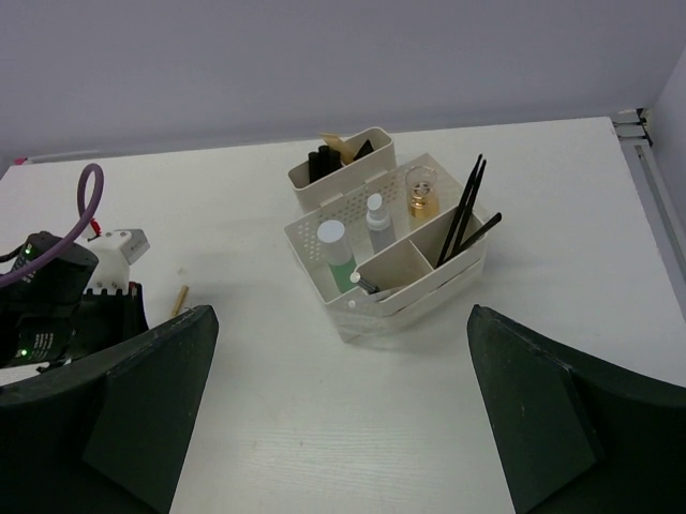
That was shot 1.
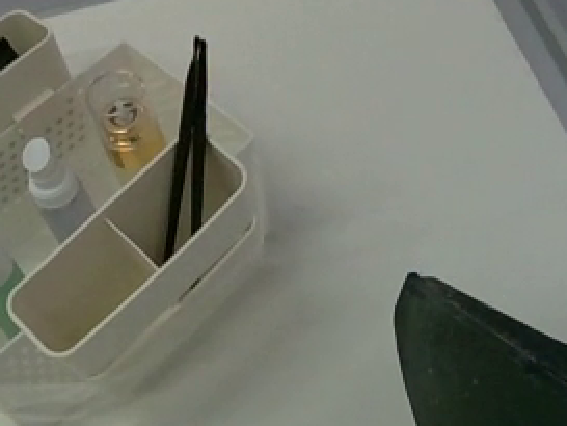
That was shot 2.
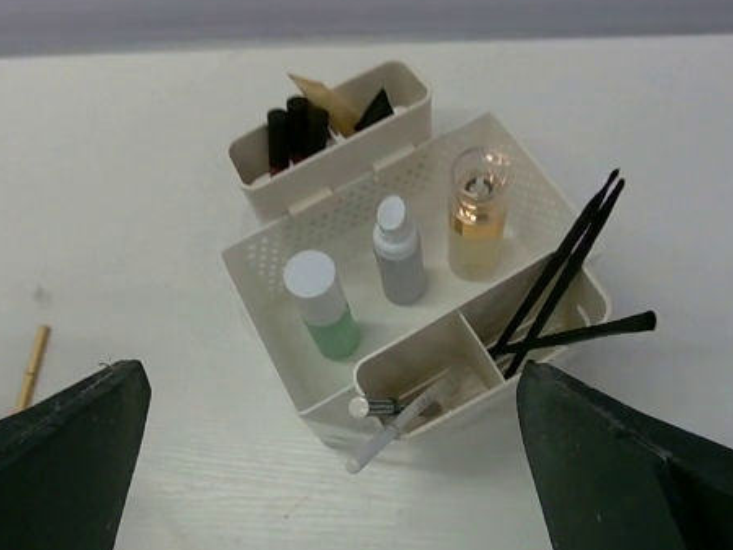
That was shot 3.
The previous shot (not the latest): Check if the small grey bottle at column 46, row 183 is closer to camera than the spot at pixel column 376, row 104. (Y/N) Y
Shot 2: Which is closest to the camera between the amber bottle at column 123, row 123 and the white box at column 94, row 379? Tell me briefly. The white box, I think.
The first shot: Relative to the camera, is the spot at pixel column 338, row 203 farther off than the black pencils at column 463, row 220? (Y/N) Y
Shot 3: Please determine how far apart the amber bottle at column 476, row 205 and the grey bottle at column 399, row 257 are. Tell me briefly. About 5.6 cm, straight-line.
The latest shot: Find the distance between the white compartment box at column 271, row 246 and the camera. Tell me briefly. Close to 41.6 cm.
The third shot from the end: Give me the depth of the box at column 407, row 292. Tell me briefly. That's 37.9 cm.
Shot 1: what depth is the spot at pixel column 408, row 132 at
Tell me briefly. It's roughly 67.5 cm from the lens.
